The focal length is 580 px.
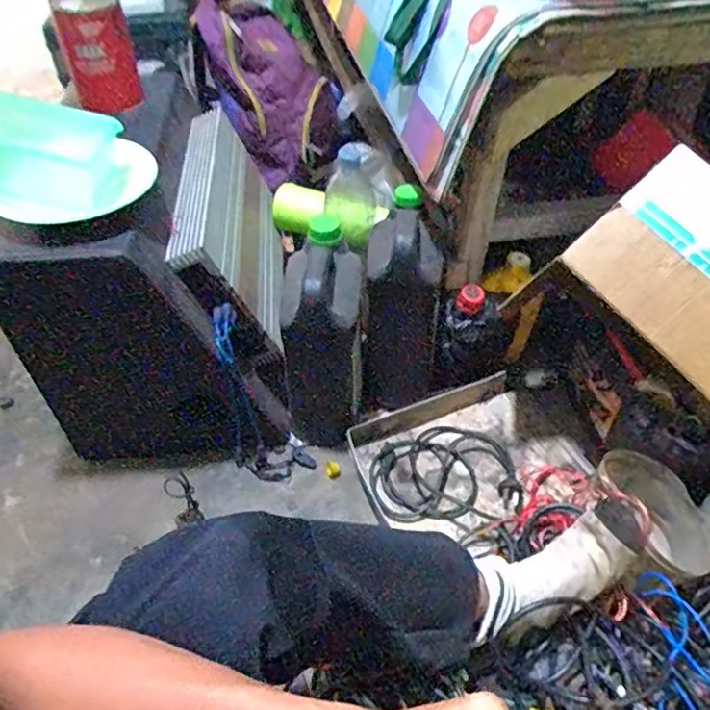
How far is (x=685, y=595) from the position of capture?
0.73 m

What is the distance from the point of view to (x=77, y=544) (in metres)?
0.85

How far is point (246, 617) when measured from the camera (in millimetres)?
457

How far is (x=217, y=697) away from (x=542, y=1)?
0.72 metres

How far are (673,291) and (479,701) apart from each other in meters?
0.53

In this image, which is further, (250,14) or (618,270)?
(250,14)

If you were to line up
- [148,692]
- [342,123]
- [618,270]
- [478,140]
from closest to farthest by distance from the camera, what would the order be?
[148,692]
[618,270]
[478,140]
[342,123]

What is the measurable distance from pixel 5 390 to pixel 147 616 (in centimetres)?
80.9

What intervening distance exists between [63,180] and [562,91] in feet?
2.04

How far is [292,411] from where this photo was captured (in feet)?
3.10

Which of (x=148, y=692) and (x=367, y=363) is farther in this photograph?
(x=367, y=363)

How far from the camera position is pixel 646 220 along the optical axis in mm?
677

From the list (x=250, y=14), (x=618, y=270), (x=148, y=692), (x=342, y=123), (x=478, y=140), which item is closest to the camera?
(x=148, y=692)

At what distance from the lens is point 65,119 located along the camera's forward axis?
0.73m

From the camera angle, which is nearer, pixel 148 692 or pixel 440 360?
pixel 148 692

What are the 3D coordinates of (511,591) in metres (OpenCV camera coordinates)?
(0.180, 0.272, 0.665)

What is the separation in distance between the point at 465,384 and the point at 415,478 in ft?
0.58

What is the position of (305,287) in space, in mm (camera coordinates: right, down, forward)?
(-67, -91, 777)

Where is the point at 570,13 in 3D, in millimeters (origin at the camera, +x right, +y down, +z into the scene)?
(237, -374, 634)

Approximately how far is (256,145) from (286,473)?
2.223 ft

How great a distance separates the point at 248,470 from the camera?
0.94 meters

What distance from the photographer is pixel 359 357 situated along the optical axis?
901 millimetres

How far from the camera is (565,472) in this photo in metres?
0.91
